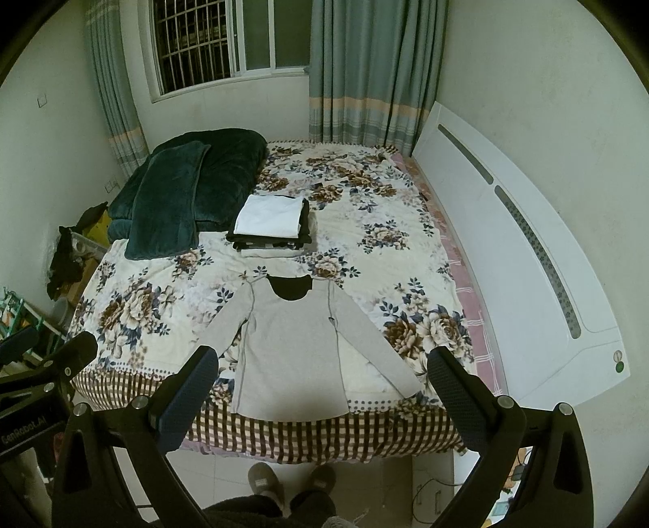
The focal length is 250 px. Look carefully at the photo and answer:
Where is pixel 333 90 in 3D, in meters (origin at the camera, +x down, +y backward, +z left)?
(-1.364, -1.489, -0.073)

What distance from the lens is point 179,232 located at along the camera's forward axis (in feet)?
3.272

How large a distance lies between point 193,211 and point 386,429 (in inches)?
45.00

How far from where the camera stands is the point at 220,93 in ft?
4.842

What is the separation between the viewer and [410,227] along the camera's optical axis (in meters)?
1.094

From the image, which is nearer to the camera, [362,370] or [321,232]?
[362,370]

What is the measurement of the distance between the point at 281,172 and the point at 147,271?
90.1cm

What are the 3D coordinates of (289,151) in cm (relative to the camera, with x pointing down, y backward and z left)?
(-84.1, -155.2, 23.7)

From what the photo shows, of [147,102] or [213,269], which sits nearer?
[213,269]

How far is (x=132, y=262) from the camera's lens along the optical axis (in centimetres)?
92.4

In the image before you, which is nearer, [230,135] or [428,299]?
[428,299]

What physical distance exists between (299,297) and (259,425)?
1.420 ft

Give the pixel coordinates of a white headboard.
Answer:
[527, 260]

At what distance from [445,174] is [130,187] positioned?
200.6 cm

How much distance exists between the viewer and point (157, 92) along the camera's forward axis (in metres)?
1.319

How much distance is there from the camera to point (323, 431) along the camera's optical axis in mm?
593

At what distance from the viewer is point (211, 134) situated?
1320mm

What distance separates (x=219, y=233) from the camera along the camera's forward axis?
1.041m
